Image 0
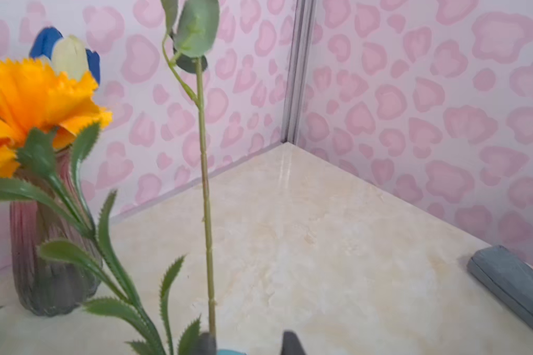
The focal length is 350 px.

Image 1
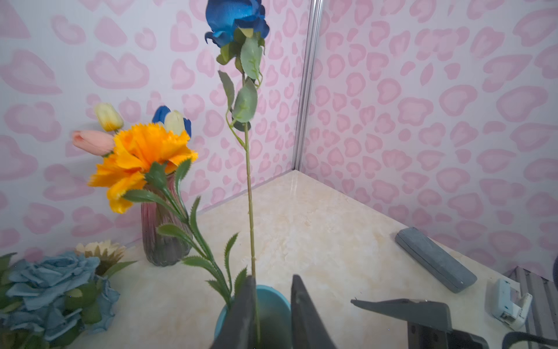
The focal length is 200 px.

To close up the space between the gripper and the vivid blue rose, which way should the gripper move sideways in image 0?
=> left
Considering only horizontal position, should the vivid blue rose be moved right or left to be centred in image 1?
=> right
